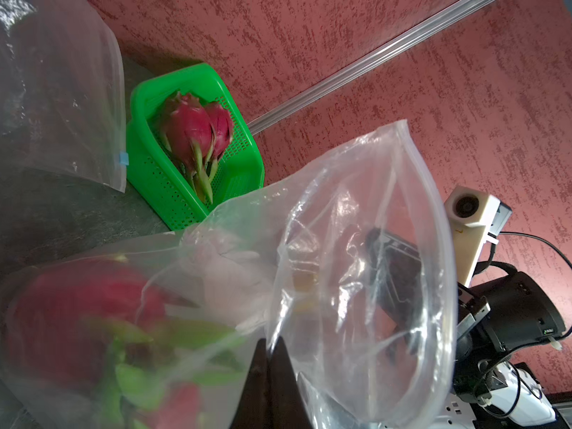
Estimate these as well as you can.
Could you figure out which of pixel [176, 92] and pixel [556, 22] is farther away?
I'd go with pixel [556, 22].

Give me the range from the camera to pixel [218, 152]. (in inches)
It's roughly 20.0 inches from the lens.

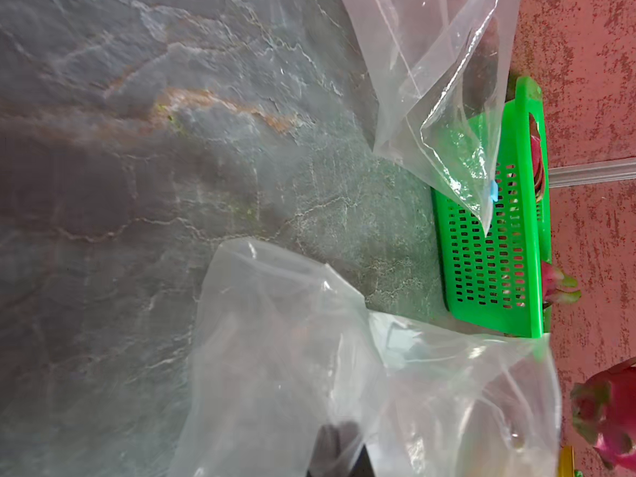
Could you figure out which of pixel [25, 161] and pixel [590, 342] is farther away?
I'd go with pixel [590, 342].

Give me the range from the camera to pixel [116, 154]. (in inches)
It's roughly 4.7 inches from the lens.

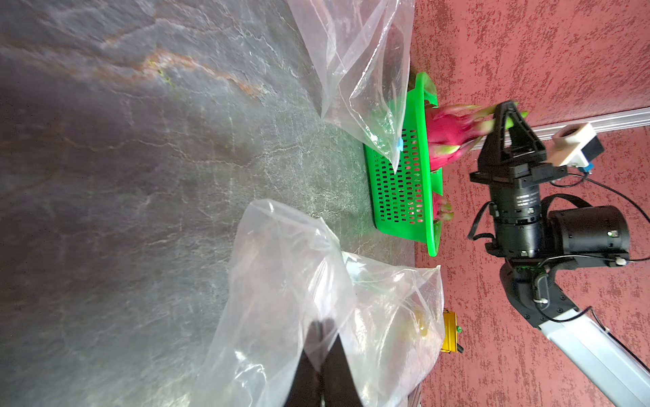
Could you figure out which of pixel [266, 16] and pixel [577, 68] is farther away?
I'd go with pixel [577, 68].

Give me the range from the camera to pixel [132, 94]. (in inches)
It's roughly 4.2 inches from the lens.

